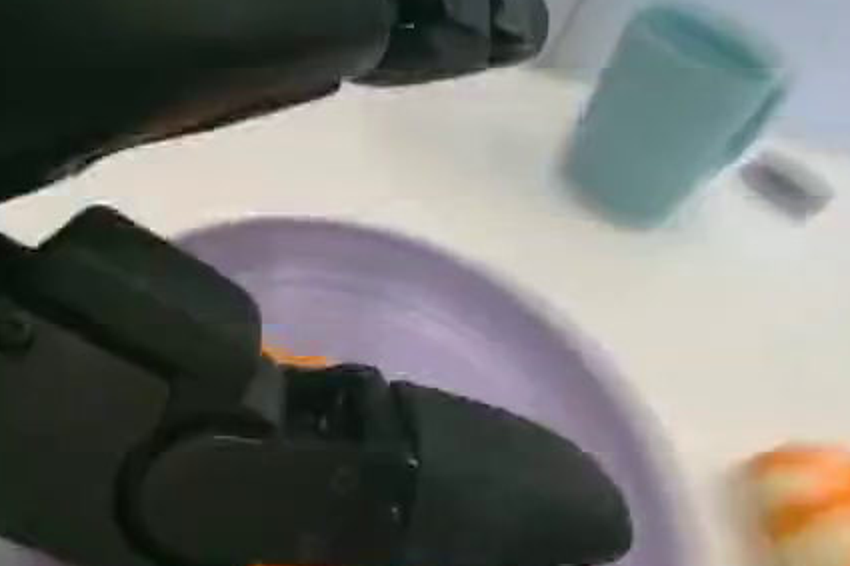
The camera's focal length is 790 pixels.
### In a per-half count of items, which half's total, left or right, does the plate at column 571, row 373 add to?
right

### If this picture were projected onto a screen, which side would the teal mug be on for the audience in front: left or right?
right

